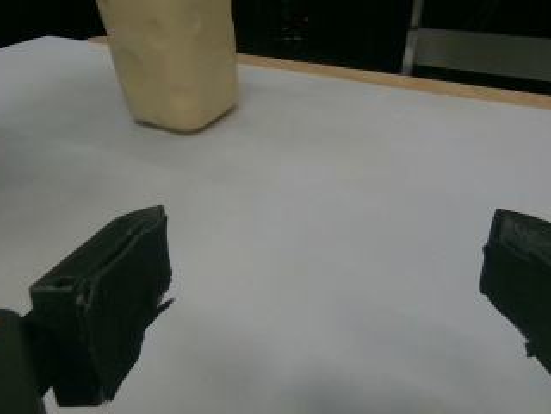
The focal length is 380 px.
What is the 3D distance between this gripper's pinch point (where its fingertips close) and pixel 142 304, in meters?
0.05

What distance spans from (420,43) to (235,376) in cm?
169.2

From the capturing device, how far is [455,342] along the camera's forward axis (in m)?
0.16

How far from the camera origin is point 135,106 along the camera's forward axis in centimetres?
32.4

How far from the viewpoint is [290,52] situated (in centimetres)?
181.3

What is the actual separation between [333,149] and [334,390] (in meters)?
0.19

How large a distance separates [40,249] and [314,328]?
0.535 ft

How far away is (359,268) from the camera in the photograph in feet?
0.65

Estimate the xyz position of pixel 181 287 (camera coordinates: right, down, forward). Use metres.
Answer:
(-0.048, 0.041, 0.192)

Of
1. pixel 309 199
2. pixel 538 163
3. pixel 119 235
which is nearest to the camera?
pixel 119 235

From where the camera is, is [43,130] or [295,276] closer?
[295,276]

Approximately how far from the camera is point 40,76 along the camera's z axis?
0.45 meters

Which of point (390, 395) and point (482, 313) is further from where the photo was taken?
point (482, 313)

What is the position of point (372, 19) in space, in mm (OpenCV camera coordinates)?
(411, -789, 1560)

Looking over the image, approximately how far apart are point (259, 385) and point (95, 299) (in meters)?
0.11

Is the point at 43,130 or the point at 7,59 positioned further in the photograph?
the point at 7,59

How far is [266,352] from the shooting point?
16.2cm

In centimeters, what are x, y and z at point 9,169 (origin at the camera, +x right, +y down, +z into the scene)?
(-20.2, -2.8, 28.8)

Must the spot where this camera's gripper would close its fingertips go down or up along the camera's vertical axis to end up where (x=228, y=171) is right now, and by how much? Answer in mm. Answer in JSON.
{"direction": "up", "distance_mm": 32}

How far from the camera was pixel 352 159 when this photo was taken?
282 millimetres

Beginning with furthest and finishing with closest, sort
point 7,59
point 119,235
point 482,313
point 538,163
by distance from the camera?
point 7,59
point 538,163
point 482,313
point 119,235

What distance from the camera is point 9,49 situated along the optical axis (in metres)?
0.55

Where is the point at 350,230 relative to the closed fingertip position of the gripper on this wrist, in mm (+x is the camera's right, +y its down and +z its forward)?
(32, 7, 108)

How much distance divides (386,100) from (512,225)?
0.32m

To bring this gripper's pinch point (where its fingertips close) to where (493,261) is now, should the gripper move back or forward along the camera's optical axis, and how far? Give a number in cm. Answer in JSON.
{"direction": "back", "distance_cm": 2.9}

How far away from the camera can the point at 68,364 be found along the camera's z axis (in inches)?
2.55

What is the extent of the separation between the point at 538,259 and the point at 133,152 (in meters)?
0.29
